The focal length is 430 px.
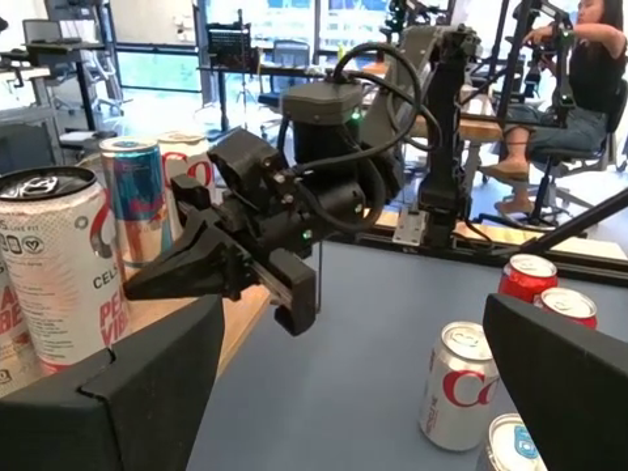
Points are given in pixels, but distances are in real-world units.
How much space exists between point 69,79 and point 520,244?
14.218 ft

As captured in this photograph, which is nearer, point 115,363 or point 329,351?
point 115,363

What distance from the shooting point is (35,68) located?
340.2 centimetres

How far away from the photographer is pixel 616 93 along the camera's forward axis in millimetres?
2211

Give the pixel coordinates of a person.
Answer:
(580, 66)

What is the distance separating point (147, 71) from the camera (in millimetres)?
5055

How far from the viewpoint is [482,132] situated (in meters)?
1.936

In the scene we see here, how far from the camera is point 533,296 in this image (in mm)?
523

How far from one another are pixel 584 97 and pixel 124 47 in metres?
4.813

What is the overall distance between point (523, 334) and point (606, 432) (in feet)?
0.079

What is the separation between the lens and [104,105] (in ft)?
15.727

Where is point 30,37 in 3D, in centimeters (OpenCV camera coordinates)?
(-247.5, -173.2, 368.5)

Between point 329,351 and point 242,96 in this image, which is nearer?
point 329,351

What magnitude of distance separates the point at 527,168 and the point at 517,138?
0.696 feet

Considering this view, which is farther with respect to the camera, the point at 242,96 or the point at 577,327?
the point at 242,96

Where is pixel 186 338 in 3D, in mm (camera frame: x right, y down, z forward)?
(-25, 20, 82)

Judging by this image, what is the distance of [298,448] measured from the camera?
1.417 ft

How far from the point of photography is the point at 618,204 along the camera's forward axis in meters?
0.672
